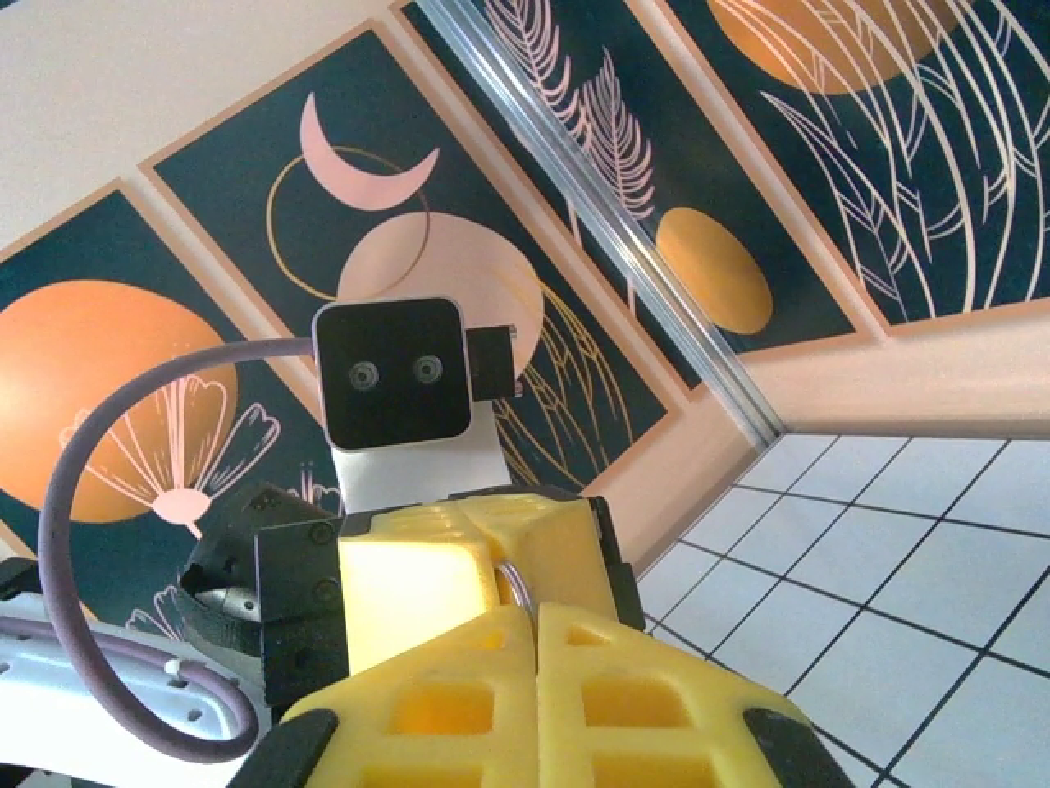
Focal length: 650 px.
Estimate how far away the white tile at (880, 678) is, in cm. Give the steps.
True size ≈ 9.2 cm
Endpoints: (836, 733), (919, 631)
Apparent size = √((919 - 836)² + (733 - 631)²) = 132 px
Depth = focal length × true size / apparent size = 650 × 9.2 / 132 = 45.3 cm
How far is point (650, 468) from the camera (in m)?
0.854
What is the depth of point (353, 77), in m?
0.777
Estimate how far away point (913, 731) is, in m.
0.390
